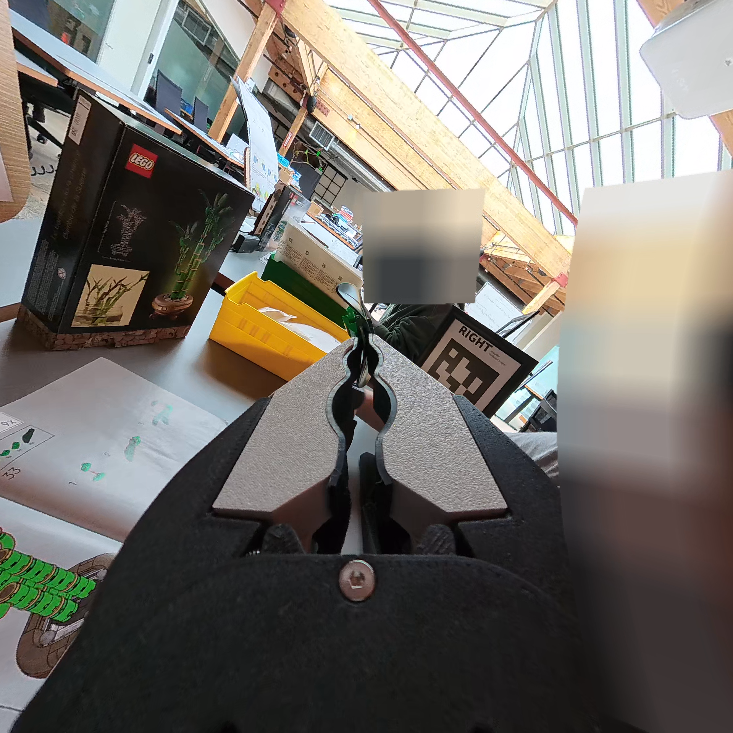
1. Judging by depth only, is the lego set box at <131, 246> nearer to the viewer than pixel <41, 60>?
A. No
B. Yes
B. Yes
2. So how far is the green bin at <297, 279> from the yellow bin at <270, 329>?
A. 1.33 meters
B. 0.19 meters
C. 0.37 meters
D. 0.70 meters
C. 0.37 meters
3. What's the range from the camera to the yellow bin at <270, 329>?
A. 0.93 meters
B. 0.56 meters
B. 0.56 meters
